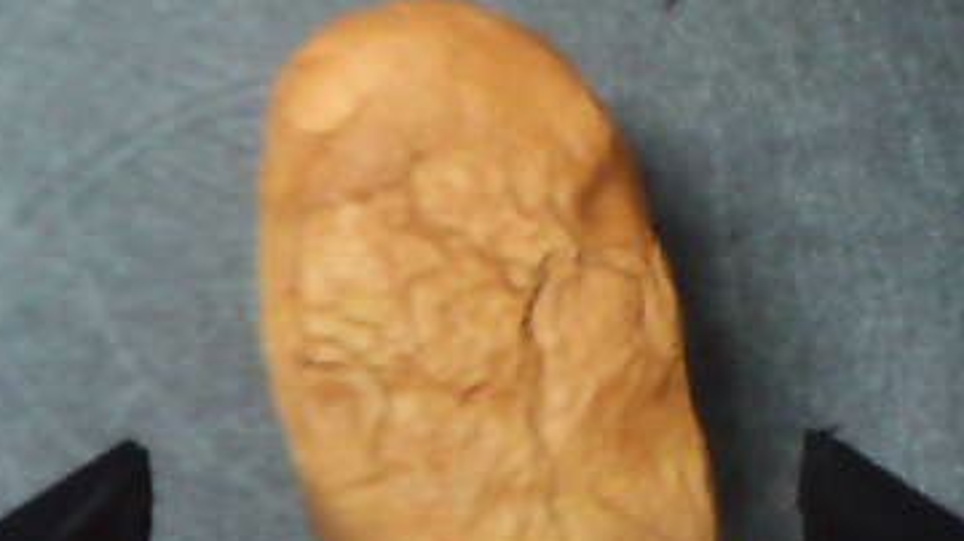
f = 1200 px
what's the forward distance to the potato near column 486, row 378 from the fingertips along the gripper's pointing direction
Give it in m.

0.016 m

